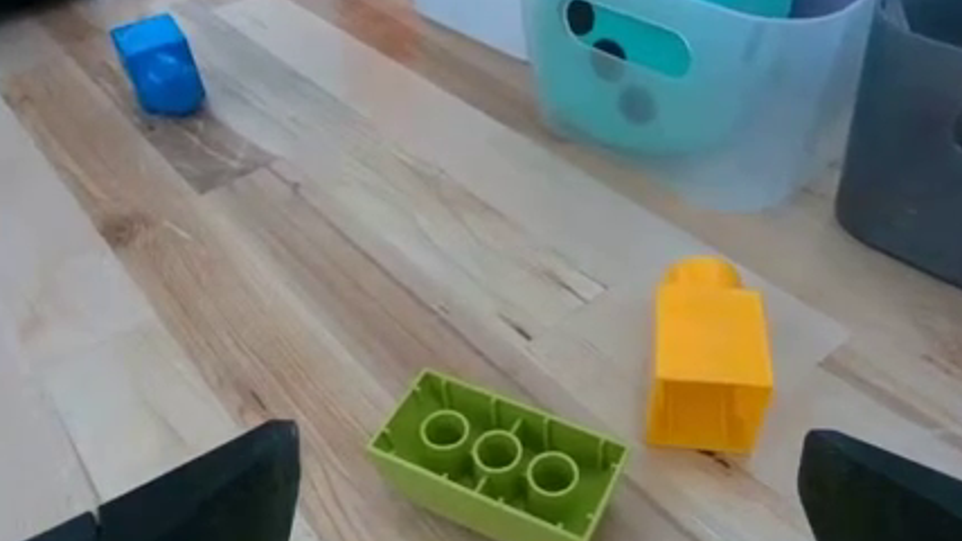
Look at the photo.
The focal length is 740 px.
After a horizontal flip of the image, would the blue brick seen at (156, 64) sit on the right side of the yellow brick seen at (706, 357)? yes
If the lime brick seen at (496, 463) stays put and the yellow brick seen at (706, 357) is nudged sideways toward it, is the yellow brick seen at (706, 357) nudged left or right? left
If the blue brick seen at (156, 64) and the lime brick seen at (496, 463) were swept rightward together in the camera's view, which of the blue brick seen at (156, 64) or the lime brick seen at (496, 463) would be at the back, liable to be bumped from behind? the blue brick
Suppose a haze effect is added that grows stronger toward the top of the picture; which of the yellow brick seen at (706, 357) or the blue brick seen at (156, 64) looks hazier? the blue brick
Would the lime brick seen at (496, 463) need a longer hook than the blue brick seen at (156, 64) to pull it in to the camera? no
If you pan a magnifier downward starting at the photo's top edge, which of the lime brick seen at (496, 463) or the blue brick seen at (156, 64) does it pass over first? the blue brick
